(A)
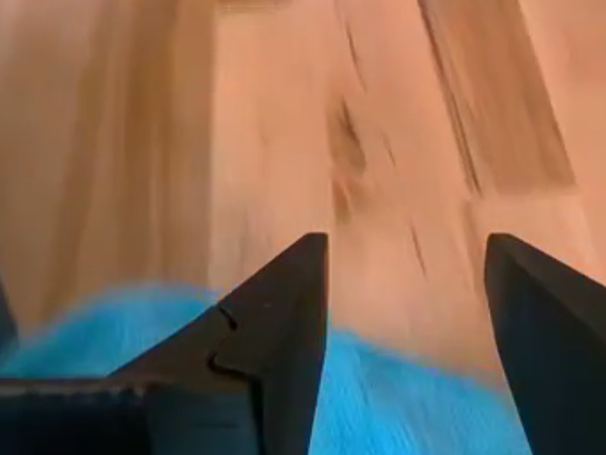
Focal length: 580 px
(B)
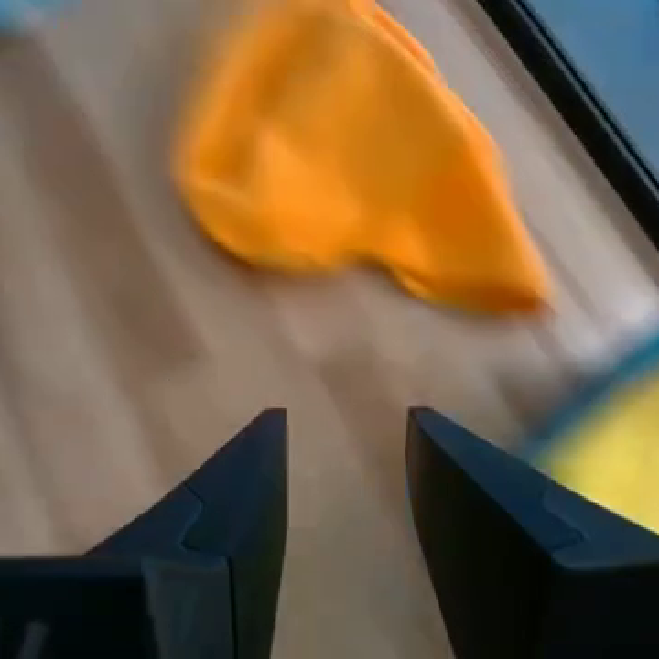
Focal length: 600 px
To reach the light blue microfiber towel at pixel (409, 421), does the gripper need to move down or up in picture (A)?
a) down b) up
a
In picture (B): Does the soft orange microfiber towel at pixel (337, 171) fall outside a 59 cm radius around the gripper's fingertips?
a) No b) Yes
a
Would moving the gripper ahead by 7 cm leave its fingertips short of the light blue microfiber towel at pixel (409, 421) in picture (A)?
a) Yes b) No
b
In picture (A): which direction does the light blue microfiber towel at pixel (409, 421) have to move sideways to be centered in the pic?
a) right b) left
b
